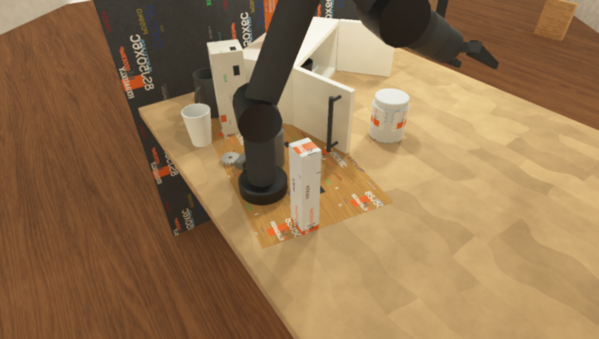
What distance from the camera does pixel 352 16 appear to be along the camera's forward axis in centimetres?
144.4

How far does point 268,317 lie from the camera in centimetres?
123.5

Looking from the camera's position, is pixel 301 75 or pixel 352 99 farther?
pixel 301 75

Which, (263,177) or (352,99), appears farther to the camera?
(352,99)

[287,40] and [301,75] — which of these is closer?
[287,40]

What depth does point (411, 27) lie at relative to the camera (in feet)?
1.711

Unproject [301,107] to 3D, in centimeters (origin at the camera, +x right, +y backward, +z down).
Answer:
(0.6, -91.9, -15.4)

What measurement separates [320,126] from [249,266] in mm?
403

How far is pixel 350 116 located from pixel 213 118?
1.316 feet

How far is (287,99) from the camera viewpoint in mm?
943

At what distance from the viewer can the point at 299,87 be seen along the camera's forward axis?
89.2 centimetres

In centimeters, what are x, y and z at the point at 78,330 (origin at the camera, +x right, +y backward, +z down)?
(-72.1, -120.6, 52.5)

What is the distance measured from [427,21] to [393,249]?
1.250 feet

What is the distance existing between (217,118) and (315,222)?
18.92 inches

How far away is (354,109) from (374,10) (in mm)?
534

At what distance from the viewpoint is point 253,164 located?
0.710 metres

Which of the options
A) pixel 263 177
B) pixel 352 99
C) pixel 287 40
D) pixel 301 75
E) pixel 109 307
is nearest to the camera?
pixel 287 40

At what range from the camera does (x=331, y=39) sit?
1178 mm

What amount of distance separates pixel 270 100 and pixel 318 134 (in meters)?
0.310

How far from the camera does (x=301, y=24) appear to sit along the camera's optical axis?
562 mm

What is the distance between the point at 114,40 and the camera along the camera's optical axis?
1008 millimetres

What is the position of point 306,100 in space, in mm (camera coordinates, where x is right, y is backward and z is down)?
(16, -895, -167)

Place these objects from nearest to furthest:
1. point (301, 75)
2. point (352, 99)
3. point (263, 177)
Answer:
point (263, 177) < point (352, 99) < point (301, 75)
